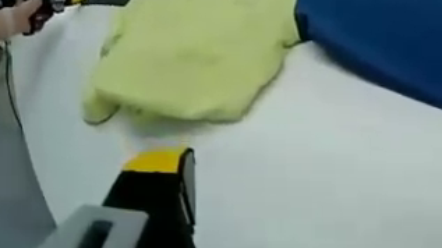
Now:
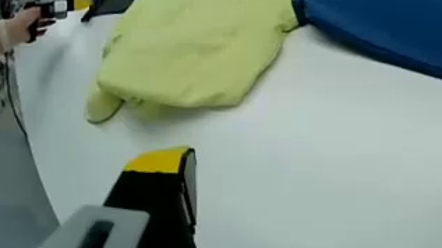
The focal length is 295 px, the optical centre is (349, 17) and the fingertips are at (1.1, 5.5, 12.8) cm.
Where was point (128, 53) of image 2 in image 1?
[128, 55]
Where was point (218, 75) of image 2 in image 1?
[218, 88]
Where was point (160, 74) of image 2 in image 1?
[159, 81]
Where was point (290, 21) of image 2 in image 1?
[292, 36]
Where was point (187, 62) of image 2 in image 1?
[187, 70]
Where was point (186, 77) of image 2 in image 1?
[185, 87]
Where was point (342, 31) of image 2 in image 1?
[344, 50]
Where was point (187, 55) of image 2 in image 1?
[187, 63]
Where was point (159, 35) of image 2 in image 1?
[159, 39]
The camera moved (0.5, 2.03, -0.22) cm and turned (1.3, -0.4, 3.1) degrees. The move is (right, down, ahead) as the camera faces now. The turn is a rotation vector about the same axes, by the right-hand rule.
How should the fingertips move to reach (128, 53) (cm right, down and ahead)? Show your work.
Match in image 1: (128, 55)
Lens distortion: too large to triangulate
Depth ≈ 21.7 cm
Right of the camera ≈ -20.5 cm
Down from the camera ≈ 3.3 cm
Offset = (right, down, depth) - fingertips = (-20.5, 3.3, 21.7) - (1.1, 5.5, 12.8) = (-21.6, -2.2, 8.9) cm
Would the fingertips close on that exact spot? no
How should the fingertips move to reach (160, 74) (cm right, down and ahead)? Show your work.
Match in image 1: (159, 81)
Lens distortion: too large to triangulate
Depth ≈ 20.8 cm
Right of the camera ≈ -15.9 cm
Down from the camera ≈ 4.7 cm
Offset = (right, down, depth) - fingertips = (-15.9, 4.7, 20.8) - (1.1, 5.5, 12.8) = (-17.0, -0.8, 8.0) cm
Would the fingertips close on that exact spot? no
